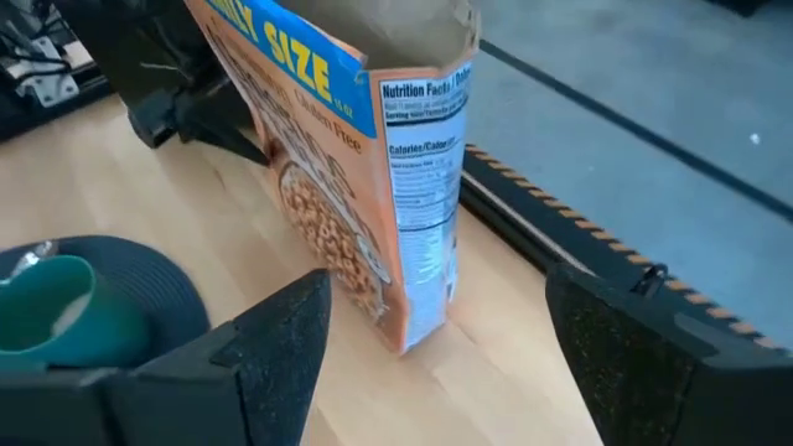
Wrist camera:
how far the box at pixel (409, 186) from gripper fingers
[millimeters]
About 62 mm.
